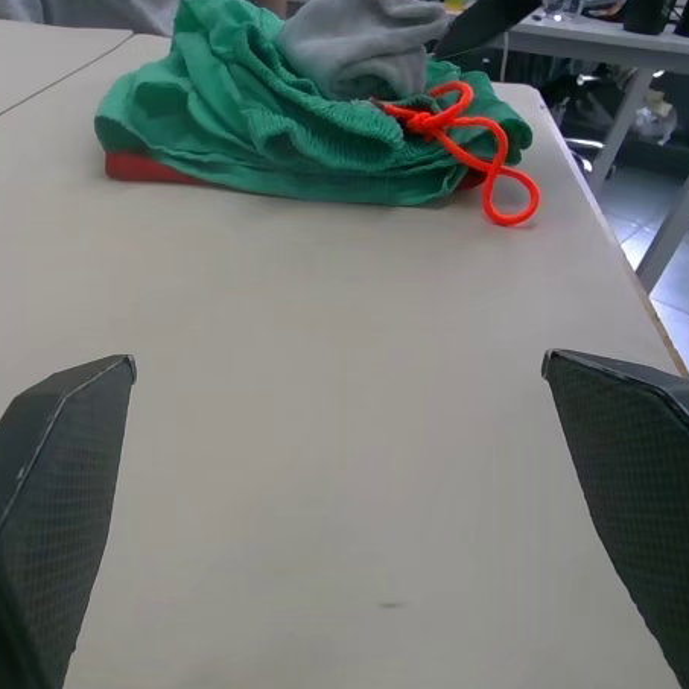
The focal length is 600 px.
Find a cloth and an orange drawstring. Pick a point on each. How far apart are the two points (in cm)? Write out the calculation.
Cloth: at (356, 38), depth ≈ 35.6 cm
Orange drawstring: at (431, 125), depth ≈ 34.6 cm
Offset in the image plane ≈ 6.9 cm
Depth offset = 35.6 - 34.6 = 1.0 cm
Distance = sqrt(offset in the image plane^2 + depth offset^2) = sqrt(6.9^2 + 1.0^2) = 7.0 cm
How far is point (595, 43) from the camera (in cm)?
98.0
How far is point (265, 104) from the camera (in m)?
0.343
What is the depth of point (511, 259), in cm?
32.3
